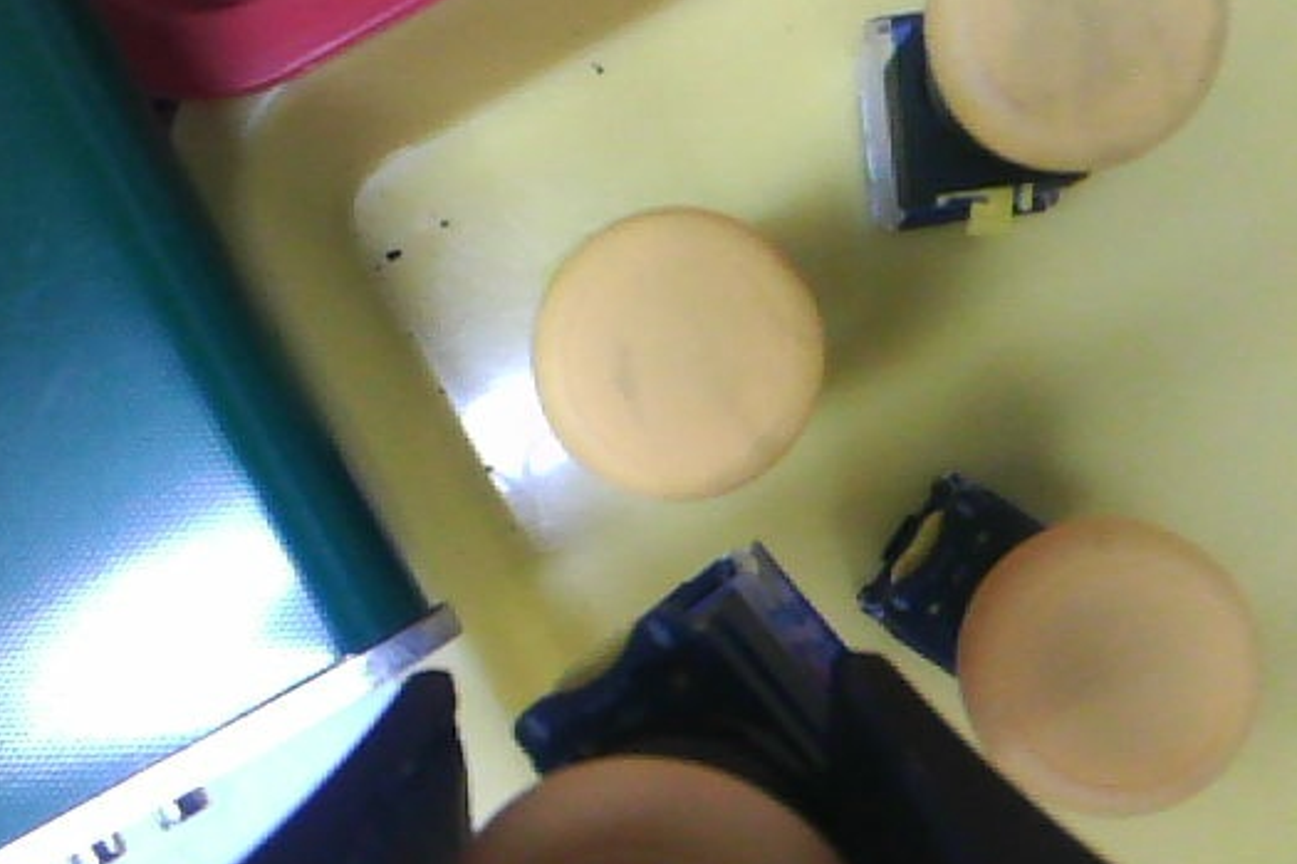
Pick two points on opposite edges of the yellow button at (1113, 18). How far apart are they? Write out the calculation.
True size: about 3.7 cm
Endpoints: (926, 18), (1223, 18)
Size in pixels = 1223 - 926 = 297 px
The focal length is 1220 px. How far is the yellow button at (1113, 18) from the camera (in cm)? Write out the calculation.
Distance from the camera = focal length * true size / size in pixels = 1220 * 3.7 / 297 = 15.2 cm
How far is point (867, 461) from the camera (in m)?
0.233
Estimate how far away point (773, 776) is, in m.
0.111
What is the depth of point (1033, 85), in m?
0.156
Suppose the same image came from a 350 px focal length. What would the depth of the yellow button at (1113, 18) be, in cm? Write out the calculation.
Distance from the camera = focal length * true size / size in pixels = 350 * 3.7 / 297 = 4.4 cm
